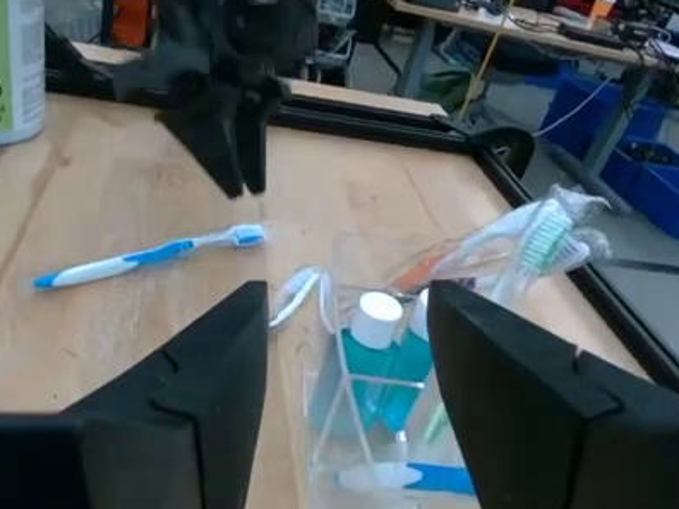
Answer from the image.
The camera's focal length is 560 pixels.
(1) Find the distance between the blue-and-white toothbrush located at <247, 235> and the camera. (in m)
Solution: Roughly 0.459 m.
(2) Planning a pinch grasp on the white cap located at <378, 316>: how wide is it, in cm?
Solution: Roughly 2.1 cm.
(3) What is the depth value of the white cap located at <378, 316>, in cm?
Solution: Roughly 27.0 cm.
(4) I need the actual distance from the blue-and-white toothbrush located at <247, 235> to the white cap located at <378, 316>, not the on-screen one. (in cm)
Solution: Roughly 20.7 cm.
